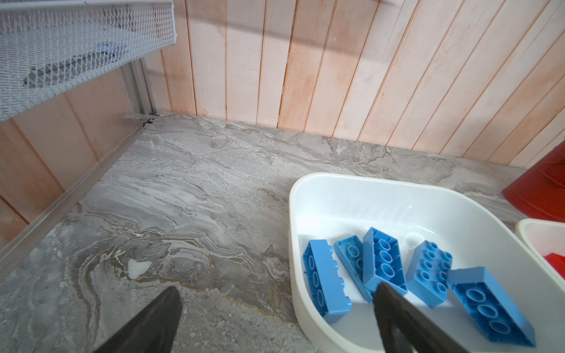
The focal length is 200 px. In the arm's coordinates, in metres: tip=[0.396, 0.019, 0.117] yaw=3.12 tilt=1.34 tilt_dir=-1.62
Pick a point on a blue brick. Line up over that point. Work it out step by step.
Blue brick: pixel (503, 324)
Going straight down, the gripper lands at: (259, 348)
Offset right in the image: about 0.214 m
Offset up in the image: about 0.017 m
Image right, in the arm's axes = (cos(yaw), sin(yaw)) = (cos(3.12), sin(3.12)) = (-1.000, 0.022)
Image up, in the arm's axes = (-sin(yaw), cos(yaw)) = (-0.022, -1.000)
Move = offset right * image right + offset up * image up = 0.214 * (-1.000, 0.022) + 0.017 * (-0.022, -1.000) = (-0.214, -0.012) m
New position = tip + move = (0.396, 0.019) + (-0.214, -0.012) = (0.182, 0.007) m
Distance to move = sqrt((-0.214)^2 + (-0.012)^2) = 0.214 m
Lined up to begin with (within 0.02 m)? 0.214 >= 0.02, so no
